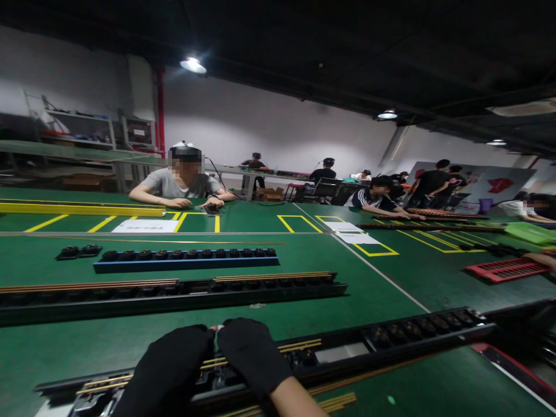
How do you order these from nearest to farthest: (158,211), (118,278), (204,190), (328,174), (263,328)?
(263,328) < (118,278) < (158,211) < (204,190) < (328,174)

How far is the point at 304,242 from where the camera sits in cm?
85.5

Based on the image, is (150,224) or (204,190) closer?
(150,224)

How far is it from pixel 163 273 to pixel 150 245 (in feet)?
0.581

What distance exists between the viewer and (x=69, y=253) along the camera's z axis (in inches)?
21.75

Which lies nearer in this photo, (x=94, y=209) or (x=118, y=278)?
(x=118, y=278)

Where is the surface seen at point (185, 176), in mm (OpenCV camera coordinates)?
(-669, -316, 1313)

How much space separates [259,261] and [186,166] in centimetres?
105.8

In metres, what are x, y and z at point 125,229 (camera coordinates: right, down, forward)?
(-0.638, 0.117, 0.756)

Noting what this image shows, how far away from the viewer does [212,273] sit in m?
0.572

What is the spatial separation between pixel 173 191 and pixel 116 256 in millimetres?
922

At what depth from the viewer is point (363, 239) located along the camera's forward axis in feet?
3.302

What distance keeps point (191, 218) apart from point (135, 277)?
48.1 centimetres

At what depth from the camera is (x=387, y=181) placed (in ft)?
5.963

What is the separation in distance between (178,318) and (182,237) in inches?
14.92

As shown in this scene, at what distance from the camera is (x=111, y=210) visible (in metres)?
0.857

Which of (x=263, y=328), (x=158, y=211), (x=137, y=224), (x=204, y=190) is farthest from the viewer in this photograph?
(x=204, y=190)

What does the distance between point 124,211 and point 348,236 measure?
116.6cm

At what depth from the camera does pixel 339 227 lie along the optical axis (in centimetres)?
113.3

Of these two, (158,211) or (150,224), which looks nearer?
(150,224)

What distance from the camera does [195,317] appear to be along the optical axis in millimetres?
420

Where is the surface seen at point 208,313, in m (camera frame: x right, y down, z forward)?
(-0.164, 0.335, 0.434)

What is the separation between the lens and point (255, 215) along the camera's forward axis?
1116 millimetres
